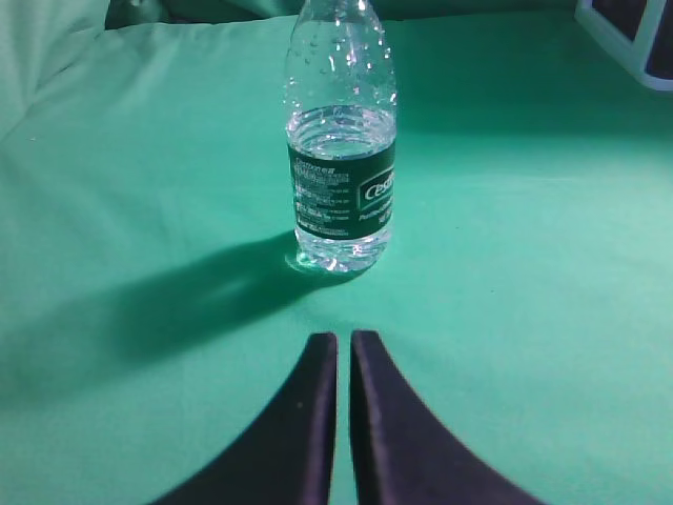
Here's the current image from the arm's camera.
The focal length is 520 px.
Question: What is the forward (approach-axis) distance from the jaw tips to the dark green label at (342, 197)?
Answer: 6.6 inches

